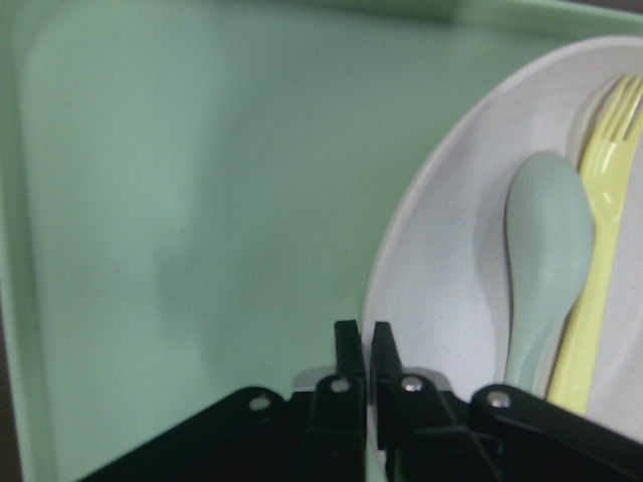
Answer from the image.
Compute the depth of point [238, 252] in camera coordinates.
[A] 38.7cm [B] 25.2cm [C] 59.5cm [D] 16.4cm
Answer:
D
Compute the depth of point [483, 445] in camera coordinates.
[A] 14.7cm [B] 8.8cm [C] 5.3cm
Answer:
B
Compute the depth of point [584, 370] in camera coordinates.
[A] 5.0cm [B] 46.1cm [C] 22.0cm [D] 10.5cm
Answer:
C
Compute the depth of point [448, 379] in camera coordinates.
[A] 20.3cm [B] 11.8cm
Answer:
B
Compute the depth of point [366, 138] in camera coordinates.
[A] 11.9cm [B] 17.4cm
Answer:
B
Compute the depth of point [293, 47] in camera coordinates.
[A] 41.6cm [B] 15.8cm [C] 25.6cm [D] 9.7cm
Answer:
B
